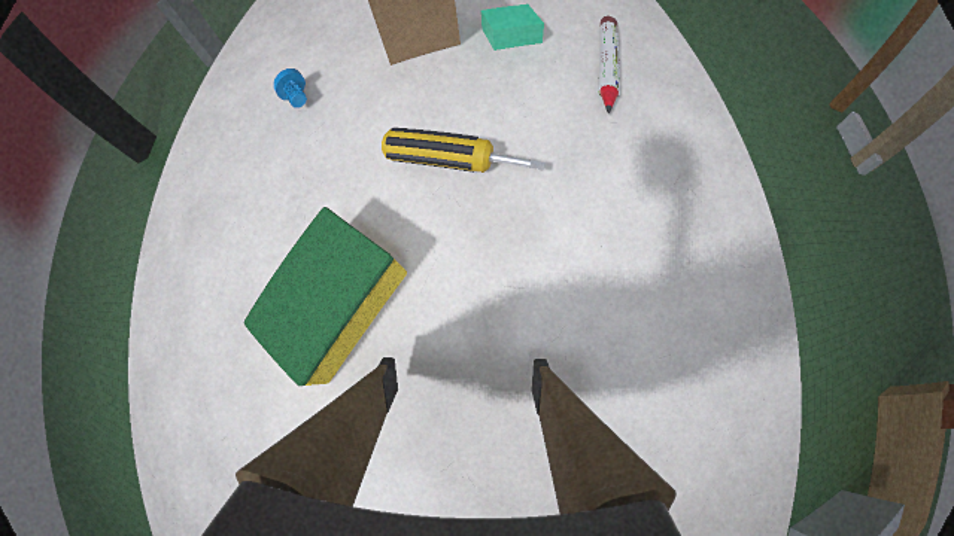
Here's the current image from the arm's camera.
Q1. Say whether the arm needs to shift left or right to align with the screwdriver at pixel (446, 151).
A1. left

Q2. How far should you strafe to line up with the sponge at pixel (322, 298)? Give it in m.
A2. 0.077 m left

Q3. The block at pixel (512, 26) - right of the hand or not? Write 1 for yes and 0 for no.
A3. 1

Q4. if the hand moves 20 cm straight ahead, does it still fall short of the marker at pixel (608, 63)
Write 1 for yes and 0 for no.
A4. 0

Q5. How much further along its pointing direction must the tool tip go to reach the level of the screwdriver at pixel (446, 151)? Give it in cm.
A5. around 5.9 cm

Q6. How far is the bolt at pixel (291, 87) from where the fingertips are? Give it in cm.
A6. around 28.2 cm

